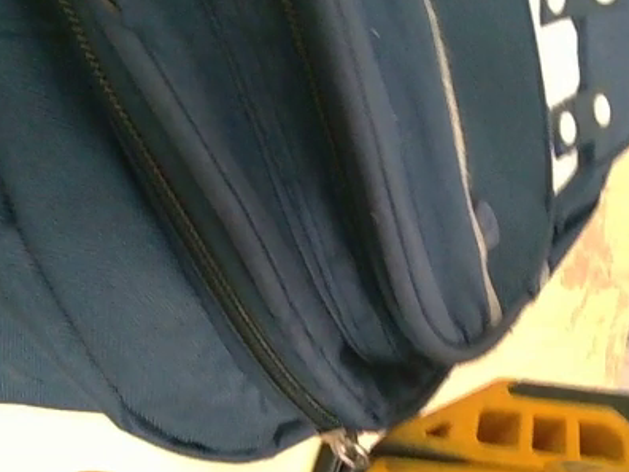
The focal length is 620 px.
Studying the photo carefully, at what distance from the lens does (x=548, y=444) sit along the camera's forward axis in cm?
12.6

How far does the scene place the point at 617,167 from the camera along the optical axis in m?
0.591

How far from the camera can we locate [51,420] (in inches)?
8.70

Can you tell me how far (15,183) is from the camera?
143 mm

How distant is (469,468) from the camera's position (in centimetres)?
11.8

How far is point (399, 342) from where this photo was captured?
0.481ft

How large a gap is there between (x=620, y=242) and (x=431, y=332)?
560 mm

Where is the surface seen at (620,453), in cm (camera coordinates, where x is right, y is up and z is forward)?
(6.0, -4.3, 11.9)

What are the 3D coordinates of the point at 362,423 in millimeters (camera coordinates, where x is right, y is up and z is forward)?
(11, -42, 139)

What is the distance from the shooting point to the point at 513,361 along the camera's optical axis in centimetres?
48.6

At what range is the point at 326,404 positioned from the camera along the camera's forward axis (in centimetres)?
14.0

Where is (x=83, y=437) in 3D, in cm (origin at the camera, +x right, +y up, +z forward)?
(-8.7, -7.6, 23.0)

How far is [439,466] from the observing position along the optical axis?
0.120 metres

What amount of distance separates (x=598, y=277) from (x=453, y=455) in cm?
53.7
